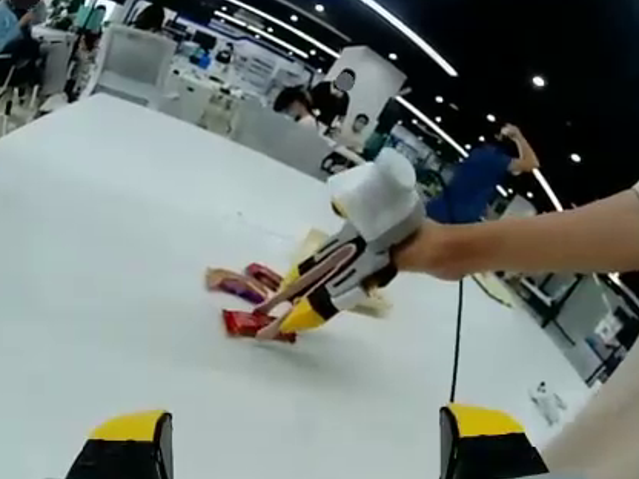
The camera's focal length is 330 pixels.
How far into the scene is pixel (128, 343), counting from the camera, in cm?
23.9 cm.
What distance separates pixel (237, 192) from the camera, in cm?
68.4 cm.
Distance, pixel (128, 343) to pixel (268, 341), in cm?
15.7 cm.
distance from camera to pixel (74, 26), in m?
2.207 m.
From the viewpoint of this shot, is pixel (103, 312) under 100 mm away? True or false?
False.
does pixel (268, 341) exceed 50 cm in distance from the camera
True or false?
False.
